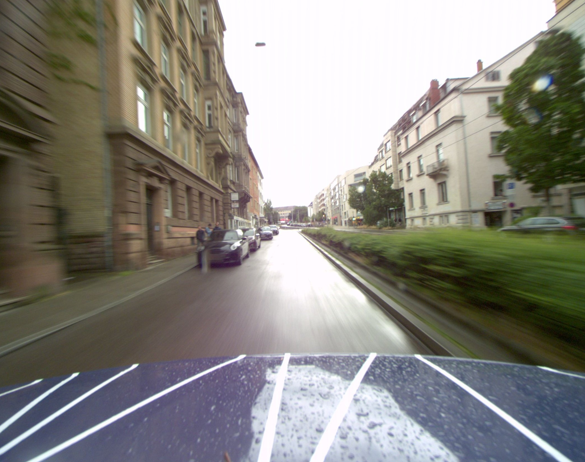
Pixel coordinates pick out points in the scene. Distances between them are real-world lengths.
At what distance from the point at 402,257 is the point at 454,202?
1029 inches

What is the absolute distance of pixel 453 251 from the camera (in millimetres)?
3917

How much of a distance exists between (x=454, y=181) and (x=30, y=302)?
3114cm

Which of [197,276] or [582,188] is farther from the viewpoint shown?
[582,188]

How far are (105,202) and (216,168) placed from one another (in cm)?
1307

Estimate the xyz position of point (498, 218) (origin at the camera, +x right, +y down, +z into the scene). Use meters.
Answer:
(21.18, -1.34, 26.49)

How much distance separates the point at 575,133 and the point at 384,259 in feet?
63.4

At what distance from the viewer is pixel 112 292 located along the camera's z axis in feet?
22.0

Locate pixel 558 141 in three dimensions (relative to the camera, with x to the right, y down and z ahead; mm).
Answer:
(15477, -5248, 14943)

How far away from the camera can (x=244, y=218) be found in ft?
99.5

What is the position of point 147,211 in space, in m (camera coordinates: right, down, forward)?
(-6.08, -0.82, 10.51)

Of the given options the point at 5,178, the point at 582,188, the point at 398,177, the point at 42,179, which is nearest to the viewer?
the point at 5,178

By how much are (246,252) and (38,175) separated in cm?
731

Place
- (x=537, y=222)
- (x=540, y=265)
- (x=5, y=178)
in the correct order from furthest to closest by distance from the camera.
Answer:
(x=537, y=222) > (x=5, y=178) > (x=540, y=265)

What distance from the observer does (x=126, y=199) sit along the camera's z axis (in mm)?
8737

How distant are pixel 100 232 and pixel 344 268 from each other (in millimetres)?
8440

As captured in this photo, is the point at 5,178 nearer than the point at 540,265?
No

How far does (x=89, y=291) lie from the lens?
22.5ft

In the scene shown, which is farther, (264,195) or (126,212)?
(264,195)

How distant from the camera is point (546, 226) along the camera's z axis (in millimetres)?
13691

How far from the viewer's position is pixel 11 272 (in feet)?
16.3

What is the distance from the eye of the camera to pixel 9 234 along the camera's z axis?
496 cm

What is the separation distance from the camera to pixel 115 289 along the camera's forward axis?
23.0 ft
